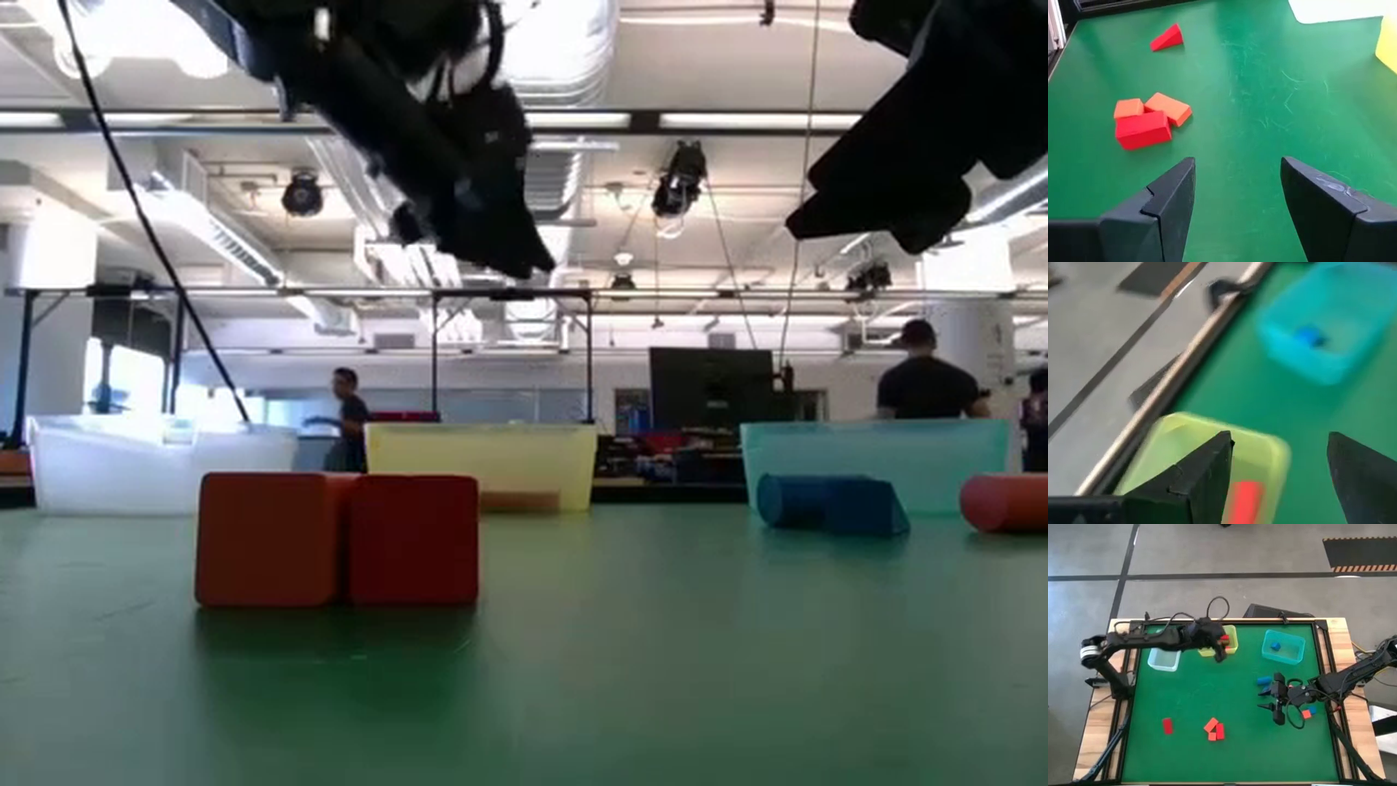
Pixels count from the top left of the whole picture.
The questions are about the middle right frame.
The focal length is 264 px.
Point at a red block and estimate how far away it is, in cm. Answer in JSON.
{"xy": [1245, 507], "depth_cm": 25.0}
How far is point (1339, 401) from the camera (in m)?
0.322
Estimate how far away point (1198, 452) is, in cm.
8.4
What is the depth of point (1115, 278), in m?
2.086
